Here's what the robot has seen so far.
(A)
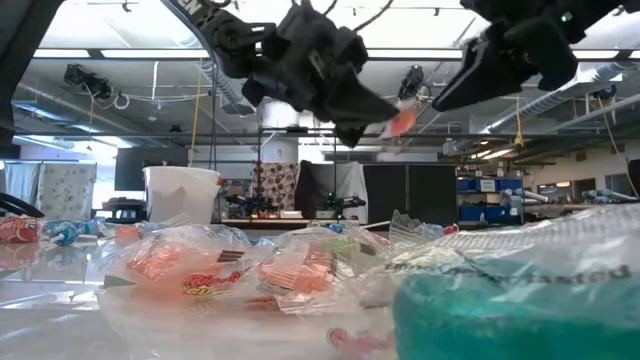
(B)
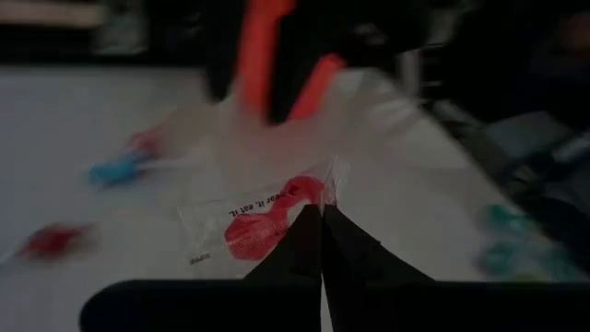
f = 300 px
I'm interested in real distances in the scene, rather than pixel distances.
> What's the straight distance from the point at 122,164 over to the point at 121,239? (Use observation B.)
6.8 centimeters.
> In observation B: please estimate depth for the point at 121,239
22.7 centimeters.
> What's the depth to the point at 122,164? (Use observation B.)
25.8 centimeters.
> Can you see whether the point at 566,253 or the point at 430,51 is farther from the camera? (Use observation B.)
The point at 430,51.
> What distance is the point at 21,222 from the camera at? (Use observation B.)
21.8 centimeters.
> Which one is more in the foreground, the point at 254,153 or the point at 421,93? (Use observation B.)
The point at 254,153.
